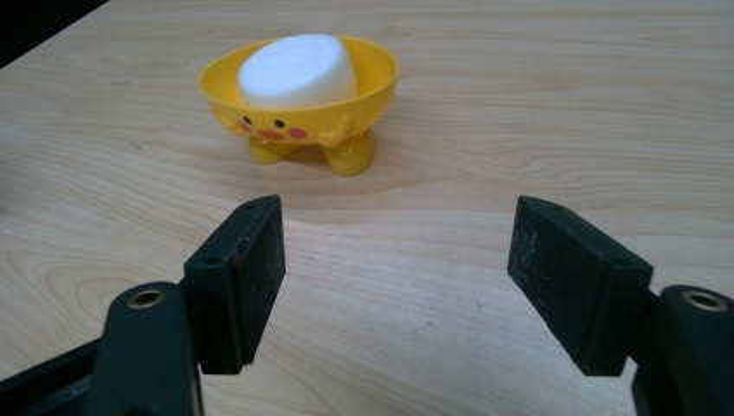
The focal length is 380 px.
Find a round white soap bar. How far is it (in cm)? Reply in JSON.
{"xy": [296, 73], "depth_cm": 19.7}
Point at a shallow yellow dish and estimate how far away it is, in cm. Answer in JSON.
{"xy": [333, 125], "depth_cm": 19.5}
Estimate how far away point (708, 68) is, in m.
0.233
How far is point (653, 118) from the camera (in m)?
0.215
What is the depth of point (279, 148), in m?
0.247
